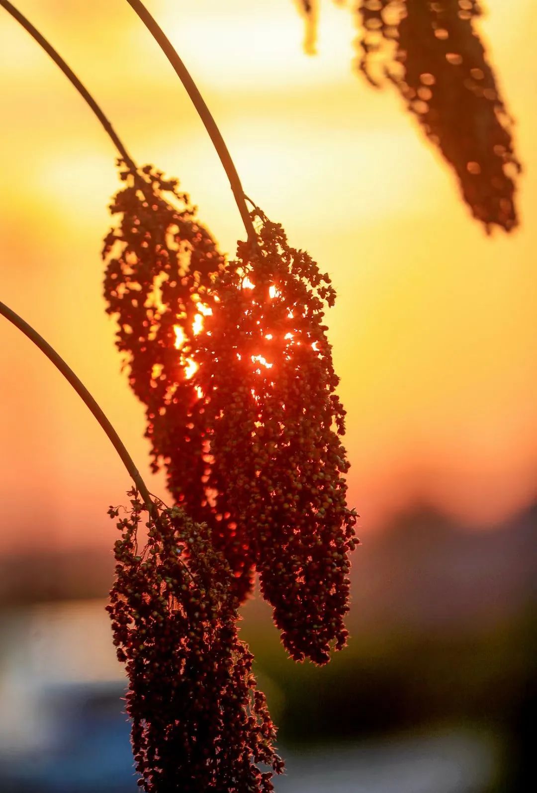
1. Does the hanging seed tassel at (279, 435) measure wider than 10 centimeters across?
no
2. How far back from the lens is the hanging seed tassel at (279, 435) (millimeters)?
I'd estimate 541 millimeters.
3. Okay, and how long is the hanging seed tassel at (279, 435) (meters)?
I'd put the hanging seed tassel at (279, 435) at 0.195 meters.
